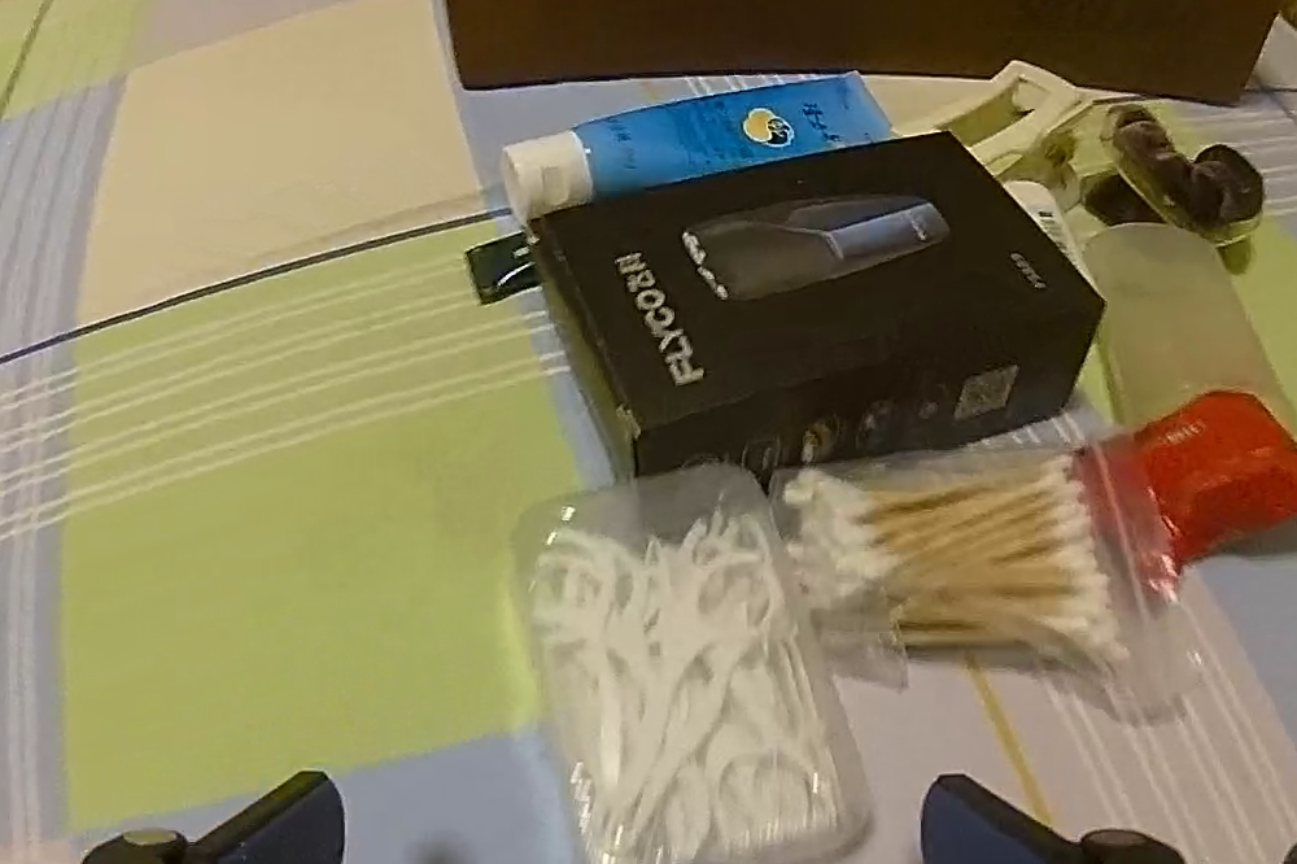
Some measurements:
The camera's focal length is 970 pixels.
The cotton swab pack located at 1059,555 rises 2.4 centimetres from the table.
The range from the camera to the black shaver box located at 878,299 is 21.9 centimetres.
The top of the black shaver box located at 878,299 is 4.2 centimetres above the table.
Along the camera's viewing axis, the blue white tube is 28.7 centimetres out.
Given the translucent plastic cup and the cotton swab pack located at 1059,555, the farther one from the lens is the translucent plastic cup.
